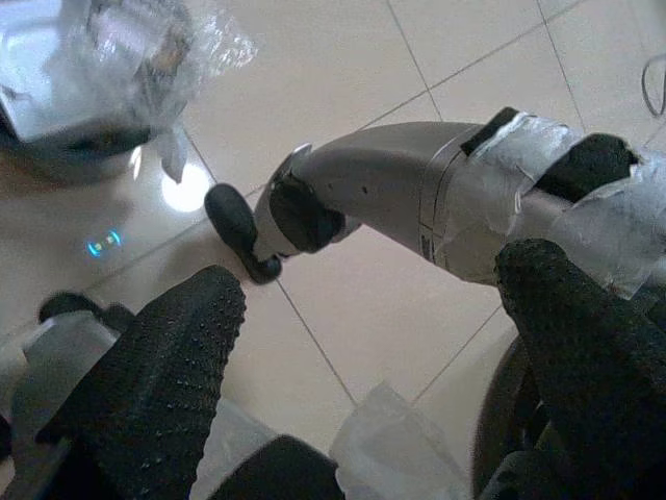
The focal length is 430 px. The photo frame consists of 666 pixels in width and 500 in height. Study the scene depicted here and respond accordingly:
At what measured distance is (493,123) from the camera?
0.218m

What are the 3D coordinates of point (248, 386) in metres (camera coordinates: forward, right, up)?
(0.689, -0.145, -0.221)

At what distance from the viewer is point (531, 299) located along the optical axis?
8.8 centimetres

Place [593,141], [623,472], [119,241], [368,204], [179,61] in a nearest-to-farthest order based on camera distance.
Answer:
[623,472] < [593,141] < [368,204] < [179,61] < [119,241]

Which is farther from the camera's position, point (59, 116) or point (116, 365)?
point (59, 116)

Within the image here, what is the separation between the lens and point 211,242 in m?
0.664

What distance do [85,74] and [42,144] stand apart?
0.095 metres

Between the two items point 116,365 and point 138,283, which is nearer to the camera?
point 116,365

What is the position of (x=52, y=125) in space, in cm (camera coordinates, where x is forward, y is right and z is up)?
(40.1, -27.3, 12.2)

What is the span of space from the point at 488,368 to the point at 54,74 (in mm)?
967

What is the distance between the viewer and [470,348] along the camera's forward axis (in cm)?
95.1

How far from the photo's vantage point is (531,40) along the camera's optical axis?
1055 millimetres

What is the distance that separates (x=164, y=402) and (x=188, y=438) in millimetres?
10

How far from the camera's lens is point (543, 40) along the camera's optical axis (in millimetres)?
1080

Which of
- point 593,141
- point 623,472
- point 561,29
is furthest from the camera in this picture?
point 561,29

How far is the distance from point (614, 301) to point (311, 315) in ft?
2.252

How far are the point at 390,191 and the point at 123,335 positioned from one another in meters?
0.213

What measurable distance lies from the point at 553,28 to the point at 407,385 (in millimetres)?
992

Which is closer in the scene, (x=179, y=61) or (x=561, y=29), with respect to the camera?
(x=179, y=61)

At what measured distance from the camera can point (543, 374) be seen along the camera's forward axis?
8.3 centimetres

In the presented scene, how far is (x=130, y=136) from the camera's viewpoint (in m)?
0.444

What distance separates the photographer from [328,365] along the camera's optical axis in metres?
0.763

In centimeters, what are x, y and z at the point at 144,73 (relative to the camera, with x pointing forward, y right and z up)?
(37.0, -17.1, 15.8)
